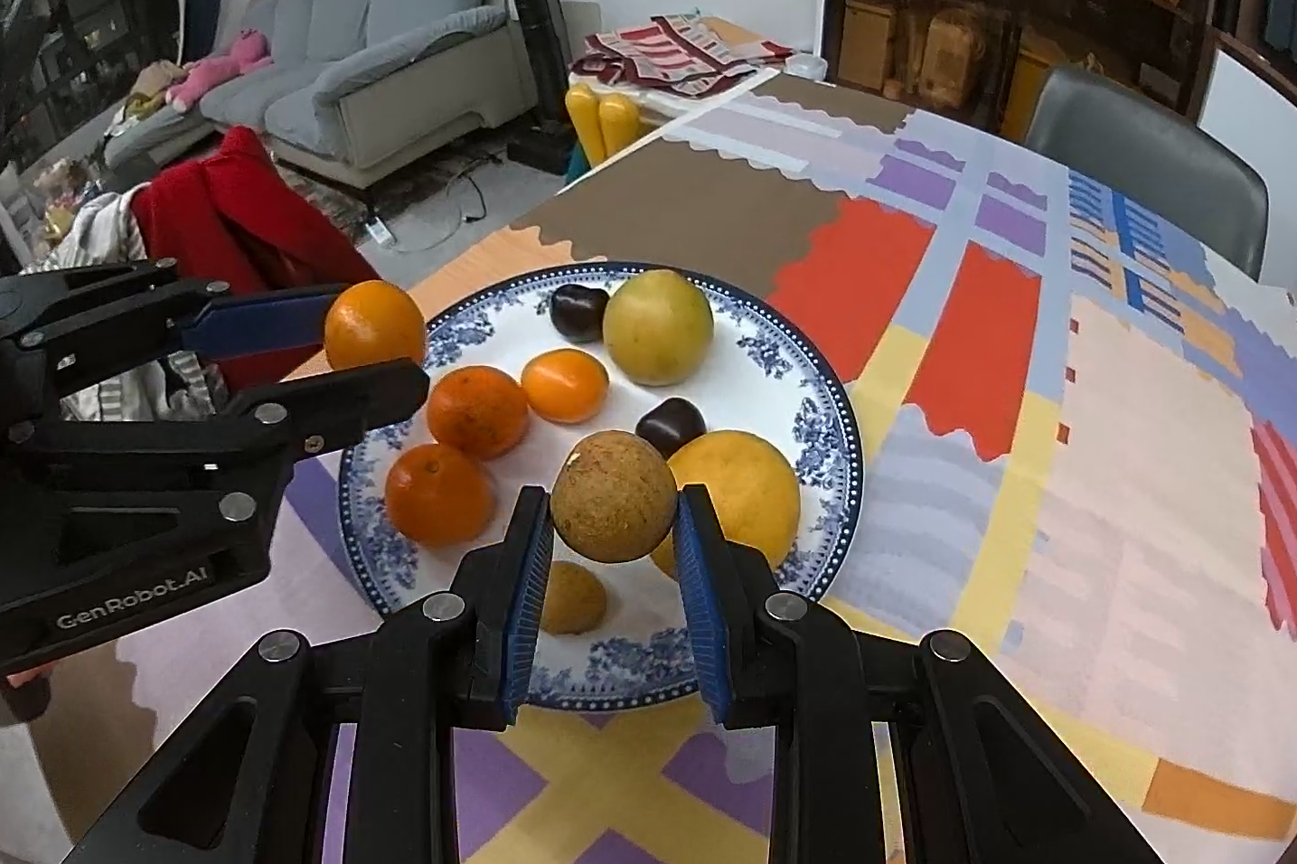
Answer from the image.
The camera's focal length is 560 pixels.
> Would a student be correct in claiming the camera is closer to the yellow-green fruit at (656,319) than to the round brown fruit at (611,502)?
no
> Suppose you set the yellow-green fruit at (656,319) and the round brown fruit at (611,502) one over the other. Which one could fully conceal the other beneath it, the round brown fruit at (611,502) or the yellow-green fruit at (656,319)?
the yellow-green fruit
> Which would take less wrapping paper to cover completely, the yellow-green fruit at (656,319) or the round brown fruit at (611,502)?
the round brown fruit
